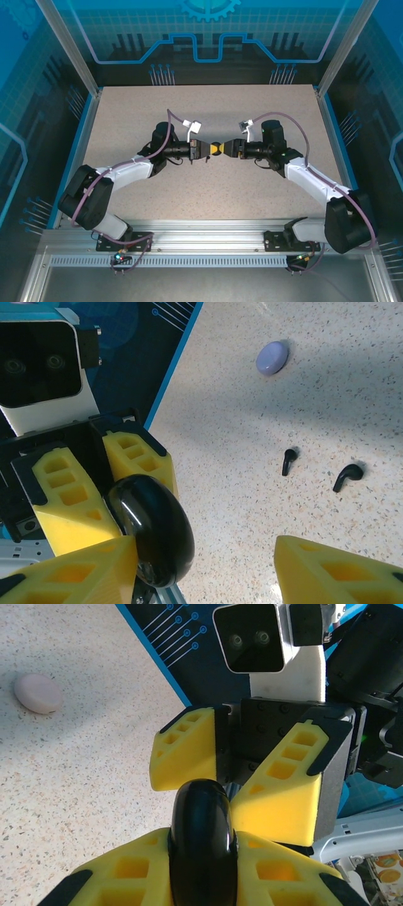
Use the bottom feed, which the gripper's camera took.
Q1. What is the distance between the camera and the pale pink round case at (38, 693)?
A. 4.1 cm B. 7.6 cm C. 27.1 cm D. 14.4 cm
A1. C

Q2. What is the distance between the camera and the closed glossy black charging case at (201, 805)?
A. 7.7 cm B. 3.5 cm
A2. A

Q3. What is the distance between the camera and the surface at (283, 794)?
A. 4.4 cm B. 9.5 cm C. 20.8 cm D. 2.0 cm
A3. B

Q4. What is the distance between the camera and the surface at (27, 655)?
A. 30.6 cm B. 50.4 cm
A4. A

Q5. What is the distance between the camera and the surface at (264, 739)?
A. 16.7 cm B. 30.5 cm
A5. A

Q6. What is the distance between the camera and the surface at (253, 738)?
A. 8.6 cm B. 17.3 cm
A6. B

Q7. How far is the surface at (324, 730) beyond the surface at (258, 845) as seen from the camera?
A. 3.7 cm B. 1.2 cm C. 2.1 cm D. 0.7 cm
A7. A

